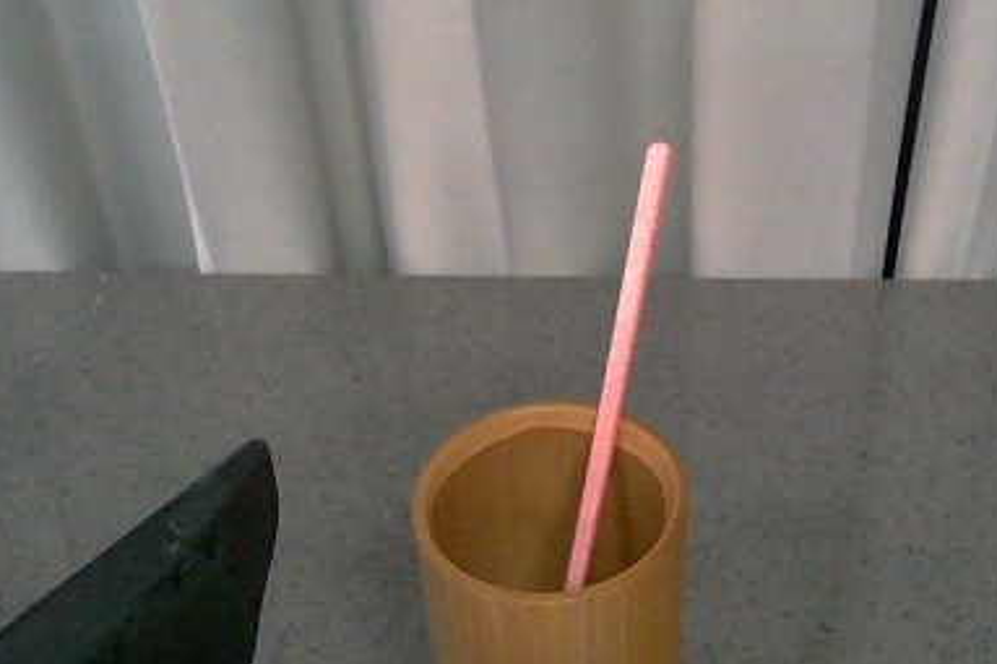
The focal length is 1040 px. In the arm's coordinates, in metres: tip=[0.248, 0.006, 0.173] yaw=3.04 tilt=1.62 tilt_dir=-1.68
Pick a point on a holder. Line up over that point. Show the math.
Holder: pixel (547, 644)
Spot straight below the gripper: below the picture
Gap right in the picture ≈ -0.025 m
Gap up in the picture ≈ 0.121 m
Picture right, in the arm's axes = (cos(yaw), sin(yaw)) = (cos(3.04), sin(3.04)) = (-0.995, 0.101)
Picture up, in the arm's axes = (-sin(yaw), cos(yaw)) = (-0.101, -0.995)
Move = gap right × picture right + gap up × picture up = -0.025 × (-0.995, 0.101) + 0.121 × (-0.101, -0.995) = (0.013, -0.123) m
New position = tip + move = (0.248, 0.006) + (0.013, -0.123) = (0.261, -0.117) m
Length of the move = √(0.013² + (-0.123)²) = 0.124 m
Lined up already (within 0.02 m)? 0.124 ≥ 0.02, so no
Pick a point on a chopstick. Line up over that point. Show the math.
Chopstick: pixel (623, 358)
Spot straight below the gripper: below the picture
Gap right in the picture ≈ -0.002 m
Gap up in the picture ≈ 0.192 m
Picture right, in the arm's axes = (cos(yaw), sin(yaw)) = (cos(3.04), sin(3.04)) = (-0.995, 0.101)
Picture up, in the arm's axes = (-sin(yaw), cos(yaw)) = (-0.101, -0.995)
Move = gap right × picture right + gap up × picture up = -0.002 × (-0.995, 0.101) + 0.192 × (-0.101, -0.995) = (-0.017, -0.191) m
New position = tip + move = (0.248, 0.006) + (-0.017, -0.191) = (0.231, -0.185) m
Length of the move = √((-0.017)² + (-0.191)²) = 0.192 m
Lined up already (within 0.02 m)? 0.192 ≥ 0.02, so no
